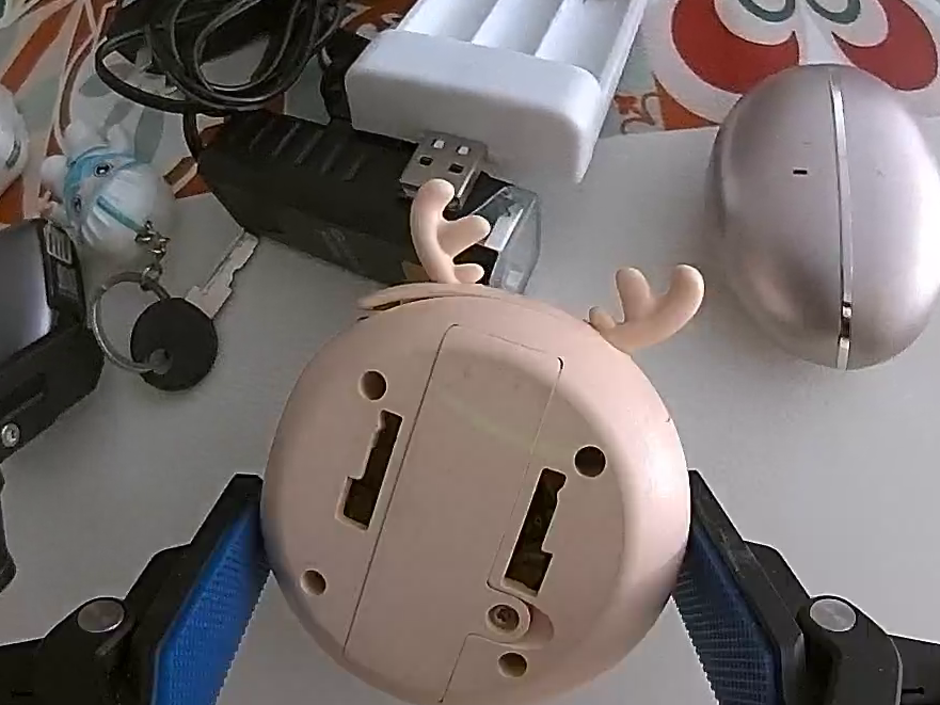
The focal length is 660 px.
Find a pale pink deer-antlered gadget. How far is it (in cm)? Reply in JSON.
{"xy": [481, 501], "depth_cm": 9.0}
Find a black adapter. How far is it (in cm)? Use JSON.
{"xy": [315, 189], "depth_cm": 12.1}
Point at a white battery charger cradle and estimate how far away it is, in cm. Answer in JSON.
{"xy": [510, 53], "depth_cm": 11.3}
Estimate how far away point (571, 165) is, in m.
0.113
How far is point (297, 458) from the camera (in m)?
0.098
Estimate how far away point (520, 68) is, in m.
0.111
